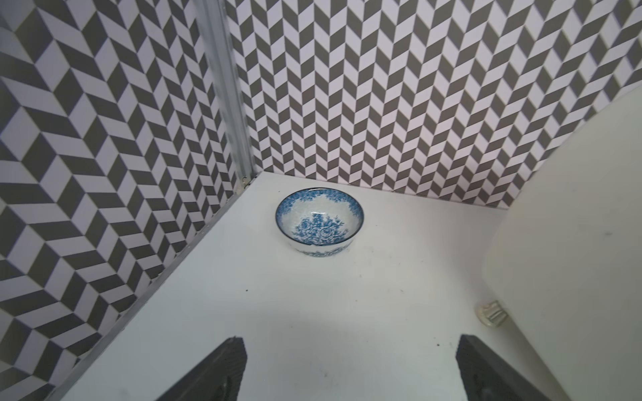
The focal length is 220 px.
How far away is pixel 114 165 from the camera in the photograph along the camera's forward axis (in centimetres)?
25.8

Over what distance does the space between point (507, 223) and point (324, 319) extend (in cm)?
20.2

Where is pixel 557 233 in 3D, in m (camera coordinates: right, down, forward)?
(0.154, 0.014, 0.155)

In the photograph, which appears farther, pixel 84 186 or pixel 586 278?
pixel 84 186

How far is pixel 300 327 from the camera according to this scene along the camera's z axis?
0.25m

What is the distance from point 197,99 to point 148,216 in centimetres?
18.7

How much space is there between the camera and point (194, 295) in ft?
0.90

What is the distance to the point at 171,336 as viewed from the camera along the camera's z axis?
242 mm

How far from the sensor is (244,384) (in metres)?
0.21

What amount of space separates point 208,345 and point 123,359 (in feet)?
0.27

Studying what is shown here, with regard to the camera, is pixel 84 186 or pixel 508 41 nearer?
pixel 84 186

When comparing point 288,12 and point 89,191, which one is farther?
point 288,12

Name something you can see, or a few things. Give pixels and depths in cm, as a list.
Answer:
- blue-and-white bowl (320, 221): 36.7 cm

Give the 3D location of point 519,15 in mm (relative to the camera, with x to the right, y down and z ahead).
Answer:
(254, -252, 309)

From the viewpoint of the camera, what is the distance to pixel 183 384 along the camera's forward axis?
0.07m

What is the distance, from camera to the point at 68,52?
0.683 ft

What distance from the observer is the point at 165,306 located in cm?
26.3

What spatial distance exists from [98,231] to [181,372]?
6.81 inches
